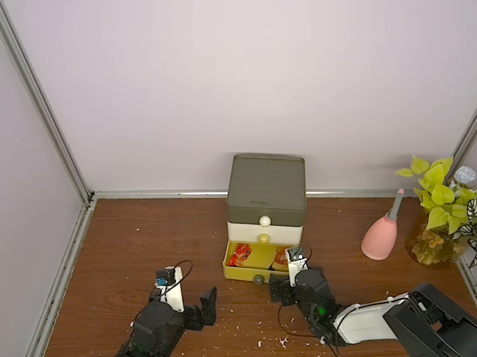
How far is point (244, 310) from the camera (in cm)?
97.1
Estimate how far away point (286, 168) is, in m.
1.009
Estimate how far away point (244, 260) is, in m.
1.056
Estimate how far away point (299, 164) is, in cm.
101.9
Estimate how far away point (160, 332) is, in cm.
64.7
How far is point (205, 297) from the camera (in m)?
0.765
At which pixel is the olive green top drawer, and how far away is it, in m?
(280, 208), 0.924 m
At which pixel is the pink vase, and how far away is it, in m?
(379, 241), 1.031 m
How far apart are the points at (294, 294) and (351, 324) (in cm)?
20.7
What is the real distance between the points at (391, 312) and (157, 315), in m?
0.387
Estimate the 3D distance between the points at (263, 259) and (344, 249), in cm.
24.3
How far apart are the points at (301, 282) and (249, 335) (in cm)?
24.5
